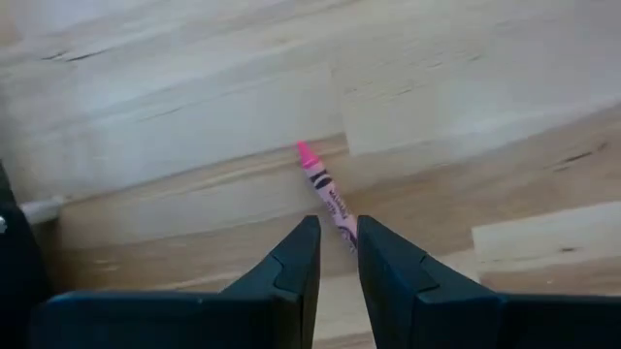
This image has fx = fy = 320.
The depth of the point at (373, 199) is 14.7 cm.
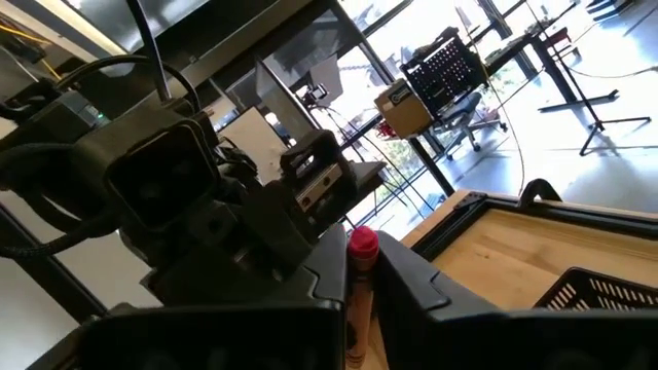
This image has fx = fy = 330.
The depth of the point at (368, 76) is 351.5 cm.
